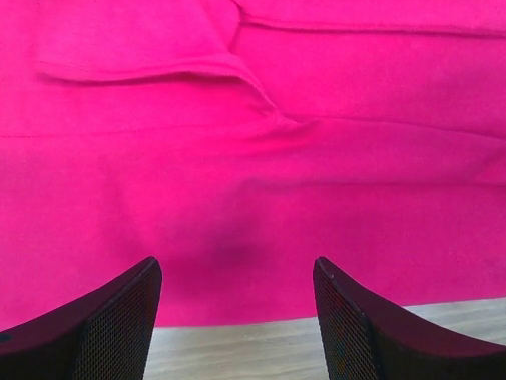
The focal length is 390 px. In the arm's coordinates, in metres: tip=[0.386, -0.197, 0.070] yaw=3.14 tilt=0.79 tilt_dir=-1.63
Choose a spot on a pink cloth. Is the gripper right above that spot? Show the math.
Pink cloth: pixel (235, 126)
Where the gripper would land: (234, 239)
Offset right in the image: about 0.002 m
Offset up in the image: about 0.057 m
Image right, in the arm's axes = (cos(yaw), sin(yaw)) = (cos(3.14), sin(3.14)) = (-1.000, 0.002)
Image up, in the arm's axes = (-sin(yaw), cos(yaw)) = (-0.002, -1.000)
Move = offset right * image right + offset up * image up = 0.002 * (-1.000, 0.002) + 0.057 * (-0.002, -1.000) = (-0.002, -0.057) m
Target = tip + move = (0.386, -0.197) + (-0.002, -0.057) = (0.384, -0.254) m
Length of the move = sqrt((-0.002)^2 + (-0.057)^2) = 0.057 m
Lined up (within 0.02 m)? 0.057 >= 0.02, so no
